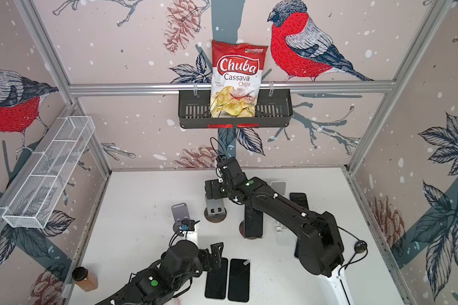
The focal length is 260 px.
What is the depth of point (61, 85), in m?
0.92
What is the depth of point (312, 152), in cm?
121.9
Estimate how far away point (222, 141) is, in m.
1.17
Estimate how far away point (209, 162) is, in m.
1.26
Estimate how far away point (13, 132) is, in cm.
72.5
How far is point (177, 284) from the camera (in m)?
0.61
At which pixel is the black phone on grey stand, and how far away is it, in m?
(239, 285), 0.877 m
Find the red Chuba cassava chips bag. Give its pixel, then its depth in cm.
(234, 91), 87.4 cm
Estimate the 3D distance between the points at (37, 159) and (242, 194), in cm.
61.2
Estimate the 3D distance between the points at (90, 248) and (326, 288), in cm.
82.8
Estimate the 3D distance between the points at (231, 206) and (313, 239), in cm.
54.8
